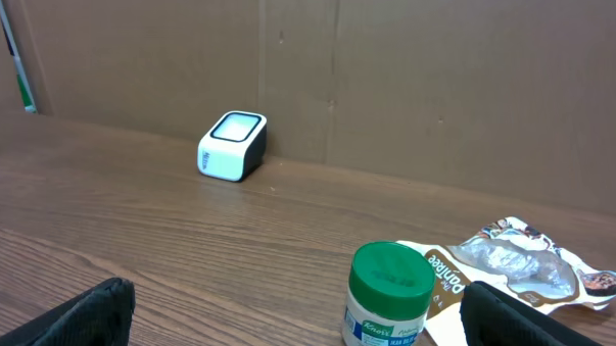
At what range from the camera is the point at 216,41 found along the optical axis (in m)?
0.646

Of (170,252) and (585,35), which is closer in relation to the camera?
(170,252)

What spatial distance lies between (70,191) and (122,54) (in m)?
0.383

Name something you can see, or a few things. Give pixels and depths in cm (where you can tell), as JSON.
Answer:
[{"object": "clear snack bag", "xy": [521, 263]}, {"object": "green-lidded jar", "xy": [390, 298], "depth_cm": 23.8}, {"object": "brown cardboard wall", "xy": [441, 76], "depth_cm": 54.0}, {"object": "scanner", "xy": [232, 146], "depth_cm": 55.4}]

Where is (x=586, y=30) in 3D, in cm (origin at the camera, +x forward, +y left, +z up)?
(46.1, -38.7, 19.9)

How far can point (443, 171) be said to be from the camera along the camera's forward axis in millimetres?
600

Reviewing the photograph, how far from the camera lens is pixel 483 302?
0.086 metres

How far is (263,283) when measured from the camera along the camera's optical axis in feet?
1.164

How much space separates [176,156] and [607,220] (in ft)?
2.463

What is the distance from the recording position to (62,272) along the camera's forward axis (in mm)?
350

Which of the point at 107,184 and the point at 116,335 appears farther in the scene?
the point at 107,184

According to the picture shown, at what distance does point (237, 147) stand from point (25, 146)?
1.521 feet

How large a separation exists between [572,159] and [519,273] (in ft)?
0.952

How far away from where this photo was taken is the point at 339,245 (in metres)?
0.424

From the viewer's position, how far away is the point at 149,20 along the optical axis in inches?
26.77

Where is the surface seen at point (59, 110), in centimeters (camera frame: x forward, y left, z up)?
(90.3, 68.8, 17.3)

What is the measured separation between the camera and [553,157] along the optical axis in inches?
21.02

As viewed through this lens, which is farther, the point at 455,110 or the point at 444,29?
the point at 455,110
